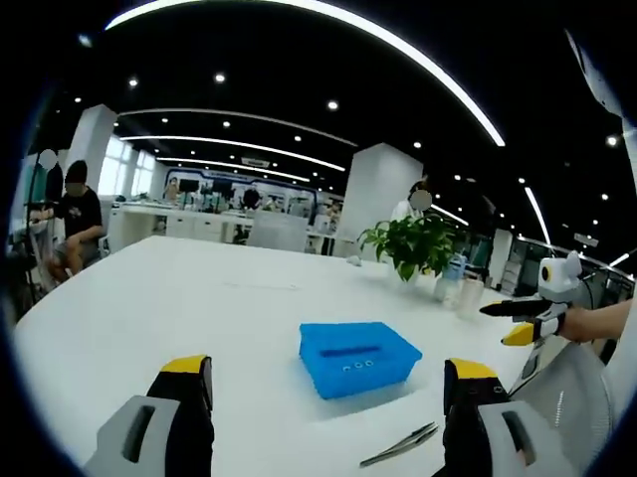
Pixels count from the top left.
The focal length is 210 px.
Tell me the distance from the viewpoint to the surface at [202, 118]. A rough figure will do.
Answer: 114 in
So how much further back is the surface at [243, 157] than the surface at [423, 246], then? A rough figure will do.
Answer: 153 in
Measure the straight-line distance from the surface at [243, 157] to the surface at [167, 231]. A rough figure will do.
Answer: 134 in
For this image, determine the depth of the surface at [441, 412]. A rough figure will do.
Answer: 8 in
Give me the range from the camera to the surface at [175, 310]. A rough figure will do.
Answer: 13 in
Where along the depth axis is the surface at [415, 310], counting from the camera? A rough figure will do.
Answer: 25 in
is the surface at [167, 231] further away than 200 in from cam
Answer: nope
